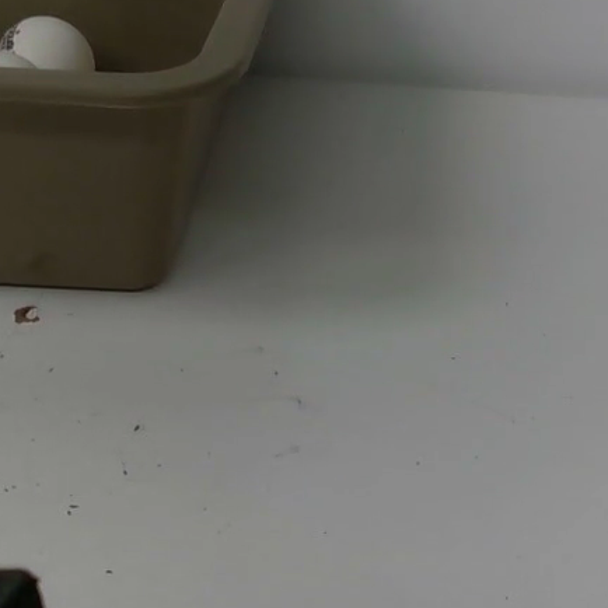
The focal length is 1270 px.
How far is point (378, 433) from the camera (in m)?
0.384
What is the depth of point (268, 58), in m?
0.599
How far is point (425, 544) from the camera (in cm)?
34.6
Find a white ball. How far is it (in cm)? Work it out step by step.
Pixel: (42, 39)
Opposite edges: (3, 40), (90, 45)
Span in pixels = sqrt((90 - 3)**2 + (45 - 40)**2) = 87 px
Real span ~ 3.6 cm
Distance = focal length * real span / span in pixels = 1270 * 3.6 / 87 = 52.6 cm
